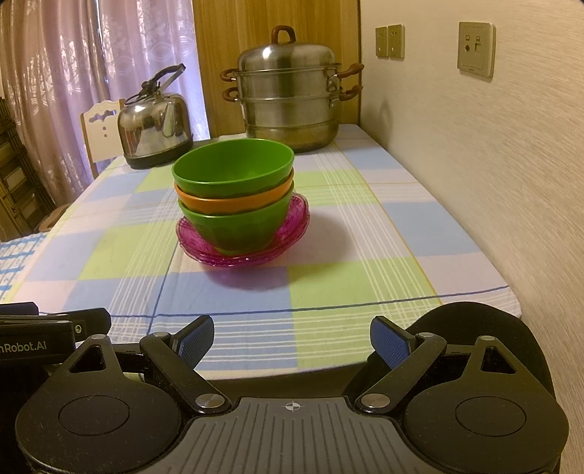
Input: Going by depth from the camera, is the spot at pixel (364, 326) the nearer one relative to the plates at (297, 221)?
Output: Yep
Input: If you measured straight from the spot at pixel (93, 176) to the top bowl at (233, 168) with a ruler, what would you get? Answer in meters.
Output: 1.781 m
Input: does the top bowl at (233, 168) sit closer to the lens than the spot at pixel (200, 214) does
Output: Nope
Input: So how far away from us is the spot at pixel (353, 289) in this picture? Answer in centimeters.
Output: 32.2 cm
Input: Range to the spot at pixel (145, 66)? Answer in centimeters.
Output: 132.3 cm
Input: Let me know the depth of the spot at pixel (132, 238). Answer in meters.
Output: 0.446 m
